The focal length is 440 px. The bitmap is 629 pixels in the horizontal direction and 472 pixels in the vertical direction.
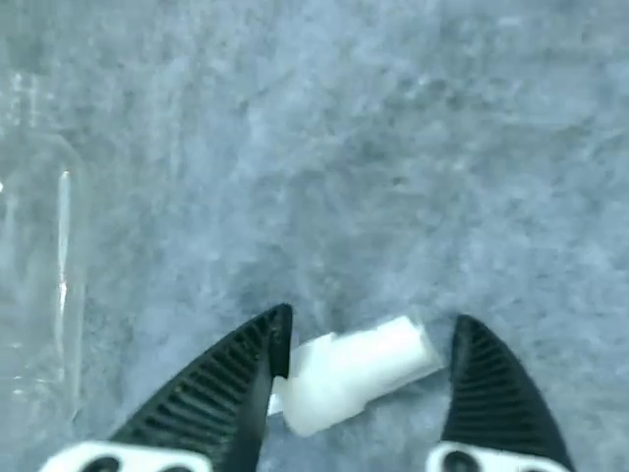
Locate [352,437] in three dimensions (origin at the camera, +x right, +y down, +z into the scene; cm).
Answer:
(0.9, 6.7, 14.7)

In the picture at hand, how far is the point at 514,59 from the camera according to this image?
0.119m

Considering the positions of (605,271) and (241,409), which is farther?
(605,271)

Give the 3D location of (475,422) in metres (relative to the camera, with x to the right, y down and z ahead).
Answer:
(0.029, 0.036, 0.087)

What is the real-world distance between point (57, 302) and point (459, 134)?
0.557ft

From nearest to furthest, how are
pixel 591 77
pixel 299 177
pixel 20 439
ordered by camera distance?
pixel 591 77, pixel 299 177, pixel 20 439

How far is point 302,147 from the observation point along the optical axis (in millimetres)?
142

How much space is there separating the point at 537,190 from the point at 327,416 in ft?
0.296

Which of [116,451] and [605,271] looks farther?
[605,271]

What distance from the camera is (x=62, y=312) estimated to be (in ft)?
0.607

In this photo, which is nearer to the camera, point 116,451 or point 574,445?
point 116,451

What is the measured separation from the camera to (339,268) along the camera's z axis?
0.467ft

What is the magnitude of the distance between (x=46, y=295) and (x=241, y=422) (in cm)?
13.9

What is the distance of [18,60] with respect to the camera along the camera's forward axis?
174mm

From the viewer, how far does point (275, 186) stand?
0.146 m

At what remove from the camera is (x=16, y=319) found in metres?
0.187

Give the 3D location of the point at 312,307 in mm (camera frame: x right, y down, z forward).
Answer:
(-5, 24, 147)

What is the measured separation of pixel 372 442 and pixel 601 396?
69mm

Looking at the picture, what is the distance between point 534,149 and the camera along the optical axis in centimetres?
12.0

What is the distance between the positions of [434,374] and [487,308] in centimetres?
2.6

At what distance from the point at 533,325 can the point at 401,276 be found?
1.53 inches

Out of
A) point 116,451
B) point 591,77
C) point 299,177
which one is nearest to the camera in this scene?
point 116,451

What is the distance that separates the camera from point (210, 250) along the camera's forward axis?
0.157 metres
